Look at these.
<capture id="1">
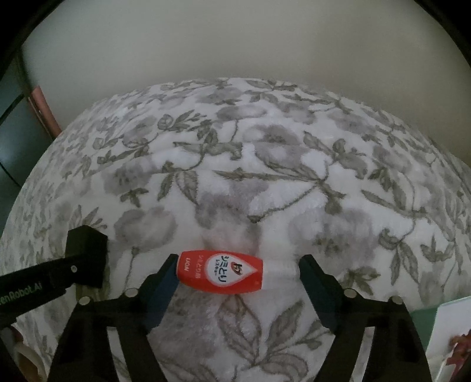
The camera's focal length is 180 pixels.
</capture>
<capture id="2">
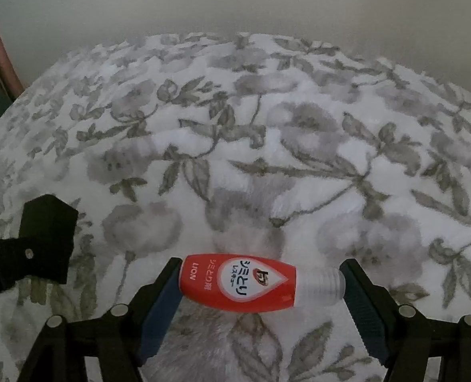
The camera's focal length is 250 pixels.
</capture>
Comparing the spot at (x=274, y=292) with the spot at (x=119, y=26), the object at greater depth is the spot at (x=119, y=26).
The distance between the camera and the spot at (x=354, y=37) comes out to 11.2 in.
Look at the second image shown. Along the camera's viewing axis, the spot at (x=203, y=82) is 10.0 in out.
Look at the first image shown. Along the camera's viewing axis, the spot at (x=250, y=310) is 4.1 in out.
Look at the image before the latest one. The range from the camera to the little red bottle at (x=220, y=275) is 3.8 in.
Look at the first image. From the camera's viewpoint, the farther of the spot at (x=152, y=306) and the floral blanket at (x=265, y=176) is the floral blanket at (x=265, y=176).
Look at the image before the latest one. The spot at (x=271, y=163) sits 6.3 in from the camera.
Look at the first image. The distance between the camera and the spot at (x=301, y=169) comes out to 6.0 in.
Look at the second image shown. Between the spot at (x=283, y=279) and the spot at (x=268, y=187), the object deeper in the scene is the spot at (x=268, y=187).
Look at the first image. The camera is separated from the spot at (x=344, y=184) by 5.6 in.
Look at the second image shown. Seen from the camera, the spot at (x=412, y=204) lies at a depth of 5.1 in.
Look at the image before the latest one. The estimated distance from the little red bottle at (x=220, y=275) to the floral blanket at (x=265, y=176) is 3.3 in.
